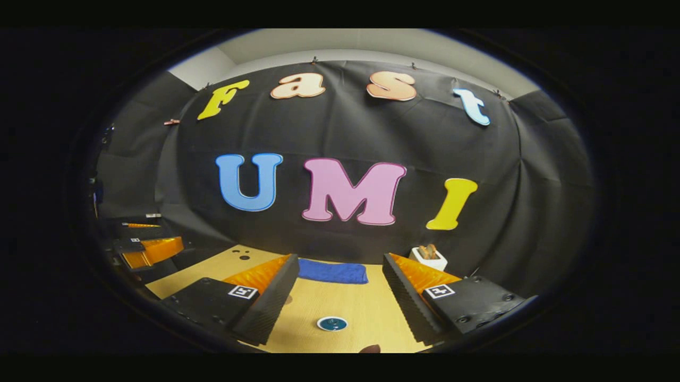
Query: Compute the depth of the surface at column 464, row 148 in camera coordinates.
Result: The surface at column 464, row 148 sits 487 millimeters from the camera.
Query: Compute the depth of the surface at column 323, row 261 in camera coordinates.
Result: The surface at column 323, row 261 sits 719 millimeters from the camera.
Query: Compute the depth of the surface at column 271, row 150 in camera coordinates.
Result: The surface at column 271, row 150 sits 560 millimeters from the camera.
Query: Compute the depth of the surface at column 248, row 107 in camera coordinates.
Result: The surface at column 248, row 107 sits 503 millimeters from the camera.
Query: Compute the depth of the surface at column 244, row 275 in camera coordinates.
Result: The surface at column 244, row 275 sits 91 millimeters from the camera.
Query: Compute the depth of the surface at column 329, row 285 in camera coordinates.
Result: The surface at column 329, row 285 sits 609 millimeters from the camera.
